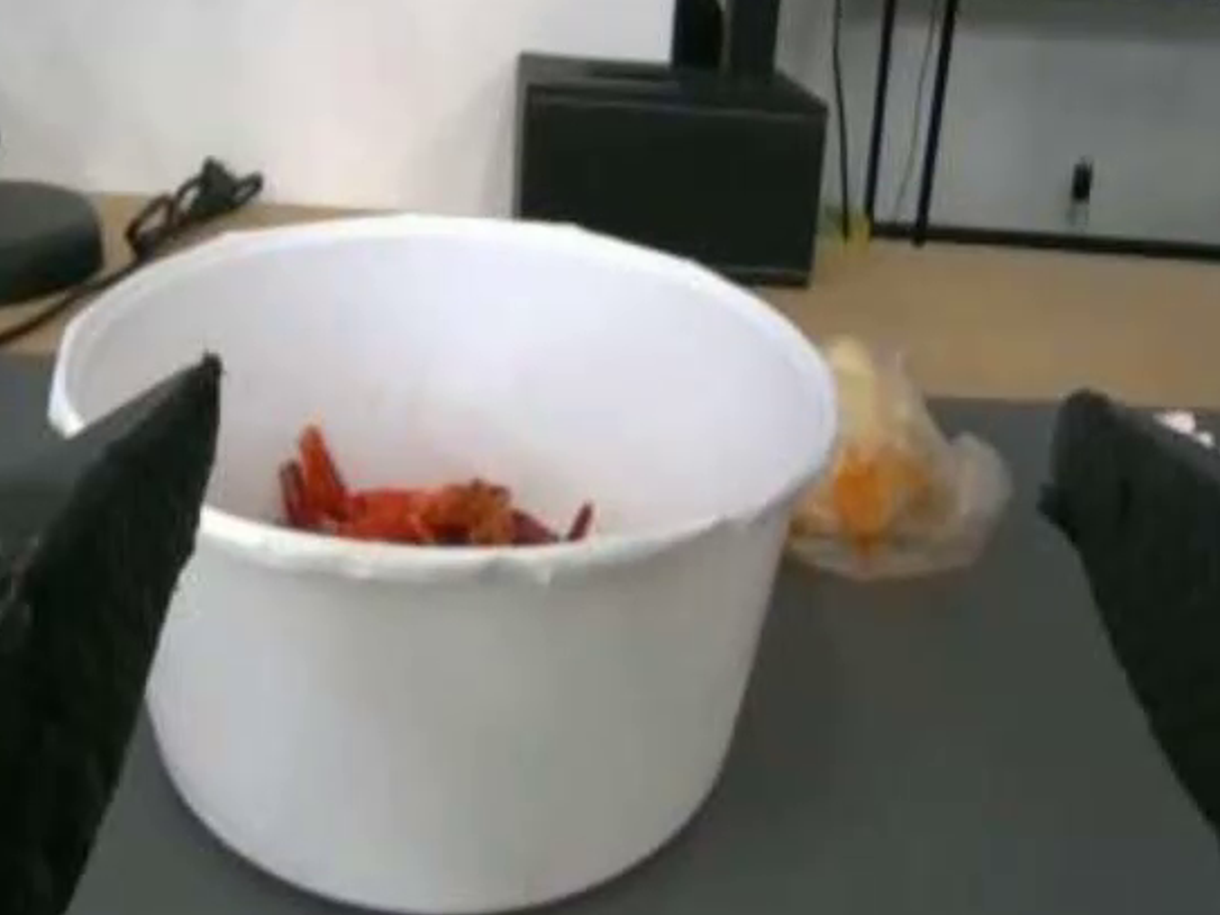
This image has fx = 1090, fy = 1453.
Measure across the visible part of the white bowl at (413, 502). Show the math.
Actual size ~ 21.6 cm
Opposite edges: (297, 882), (499, 224)
Size in pixels = sqrt((499 - 297)**2 + (882 - 224)**2) = 688 px
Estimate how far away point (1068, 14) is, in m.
2.881
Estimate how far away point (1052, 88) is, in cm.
294.1
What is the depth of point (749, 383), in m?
0.365
